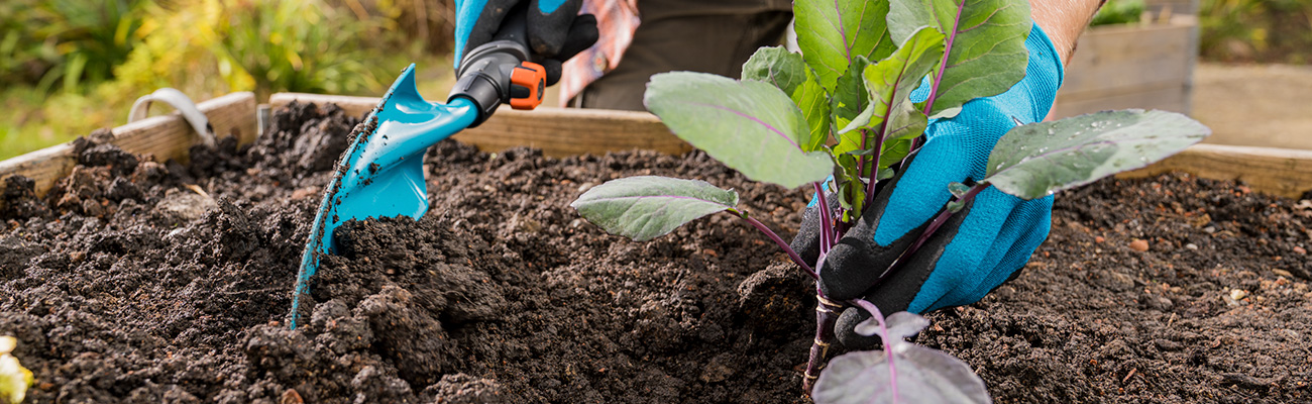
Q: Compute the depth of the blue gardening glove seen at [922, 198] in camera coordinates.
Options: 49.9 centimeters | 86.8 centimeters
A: 49.9 centimeters
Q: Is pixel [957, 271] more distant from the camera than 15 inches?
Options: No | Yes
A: Yes
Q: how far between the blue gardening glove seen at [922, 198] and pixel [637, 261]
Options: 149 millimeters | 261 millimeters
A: 261 millimeters
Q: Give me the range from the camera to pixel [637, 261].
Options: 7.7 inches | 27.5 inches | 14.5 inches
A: 27.5 inches
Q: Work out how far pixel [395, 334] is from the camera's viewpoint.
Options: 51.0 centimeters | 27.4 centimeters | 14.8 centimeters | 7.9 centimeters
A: 51.0 centimeters
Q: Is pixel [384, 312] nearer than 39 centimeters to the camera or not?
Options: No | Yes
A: No
